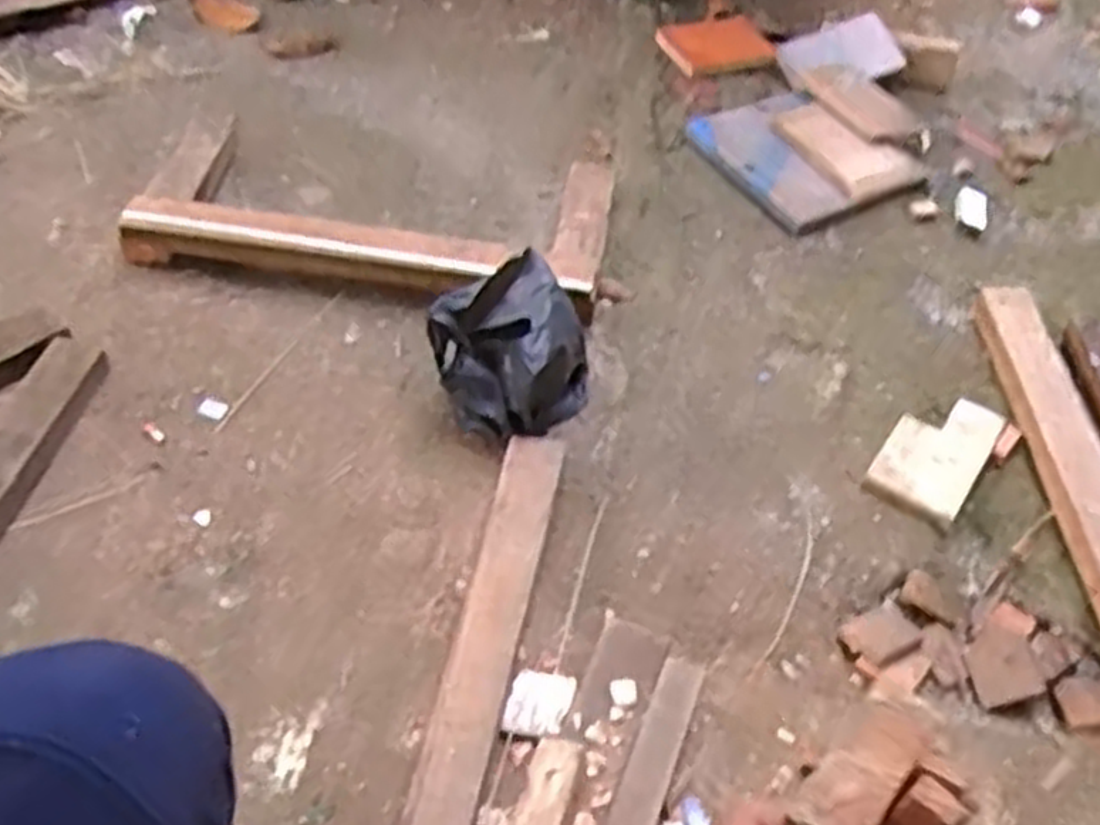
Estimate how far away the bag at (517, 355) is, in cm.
115.3
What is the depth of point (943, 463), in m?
1.170
